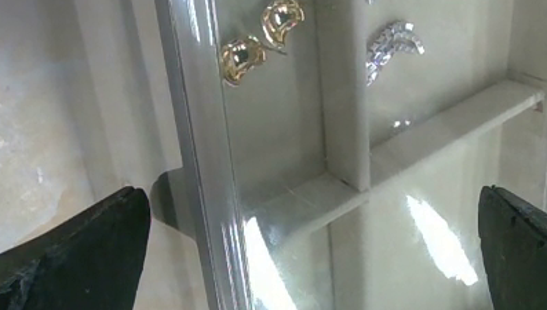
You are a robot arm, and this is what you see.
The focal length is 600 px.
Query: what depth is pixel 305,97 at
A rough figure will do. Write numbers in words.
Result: ten inches
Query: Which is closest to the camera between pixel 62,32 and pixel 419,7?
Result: pixel 62,32
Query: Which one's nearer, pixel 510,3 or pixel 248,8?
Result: pixel 248,8
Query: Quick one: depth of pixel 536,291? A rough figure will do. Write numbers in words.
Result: four inches
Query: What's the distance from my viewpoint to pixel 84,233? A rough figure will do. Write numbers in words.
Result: four inches
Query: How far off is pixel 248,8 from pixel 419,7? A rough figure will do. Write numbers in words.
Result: four inches
